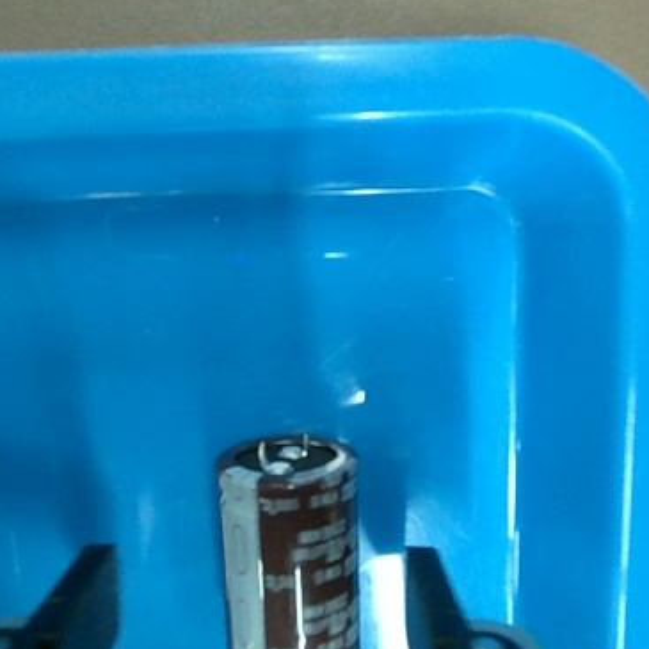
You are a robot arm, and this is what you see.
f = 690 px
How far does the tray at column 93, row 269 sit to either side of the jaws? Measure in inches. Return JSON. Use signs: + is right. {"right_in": -1.4}
